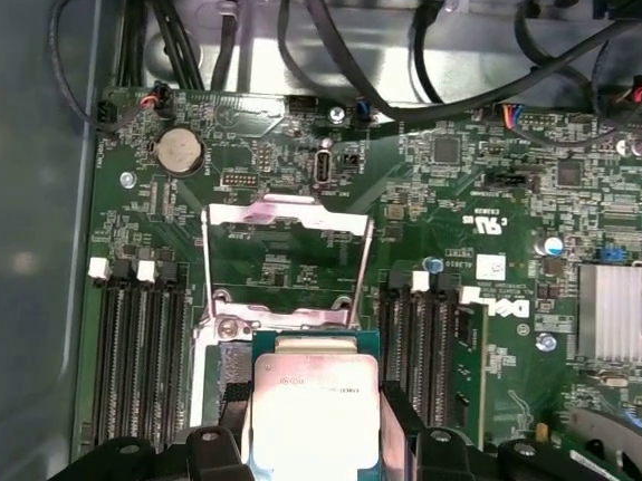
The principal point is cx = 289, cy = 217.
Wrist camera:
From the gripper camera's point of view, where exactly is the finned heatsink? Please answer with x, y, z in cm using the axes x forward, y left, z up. (18.9, -14.1, -3.9)
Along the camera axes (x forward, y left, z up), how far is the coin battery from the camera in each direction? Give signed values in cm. (19.9, 5.0, 3.1)
